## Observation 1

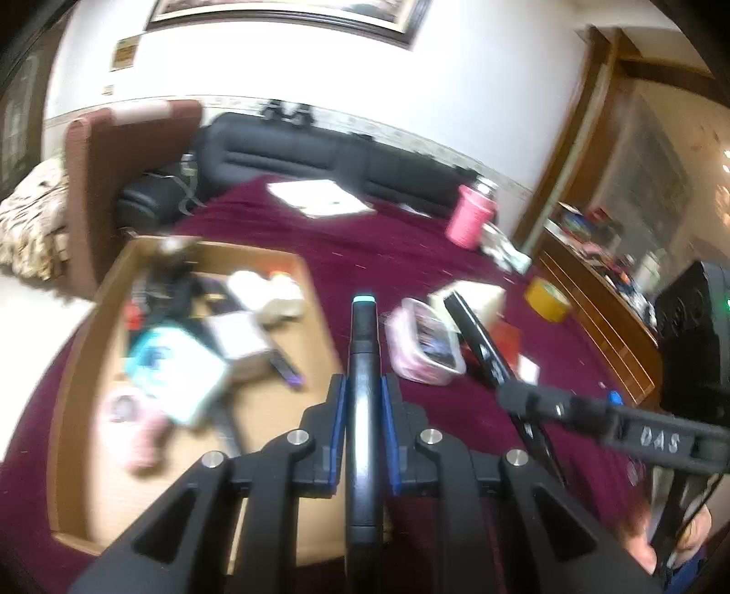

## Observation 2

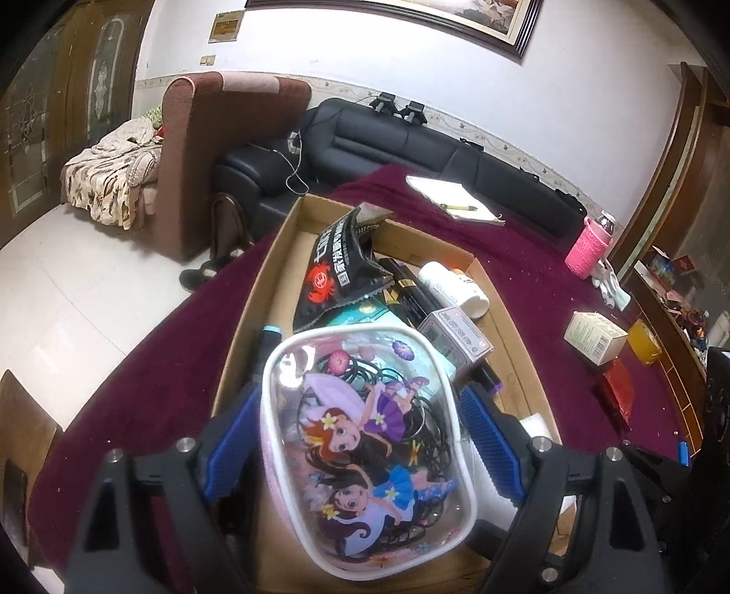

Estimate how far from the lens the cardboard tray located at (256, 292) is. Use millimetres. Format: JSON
{"answer_mm": 154}
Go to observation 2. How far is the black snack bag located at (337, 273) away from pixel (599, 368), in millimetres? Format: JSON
{"answer_mm": 397}
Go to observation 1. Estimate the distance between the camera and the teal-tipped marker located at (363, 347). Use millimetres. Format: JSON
{"answer_mm": 118}
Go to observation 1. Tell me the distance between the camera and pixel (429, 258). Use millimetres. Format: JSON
{"answer_mm": 536}
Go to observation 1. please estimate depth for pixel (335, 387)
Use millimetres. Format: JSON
{"answer_mm": 102}
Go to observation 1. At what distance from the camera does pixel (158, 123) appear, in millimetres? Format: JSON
{"answer_mm": 859}
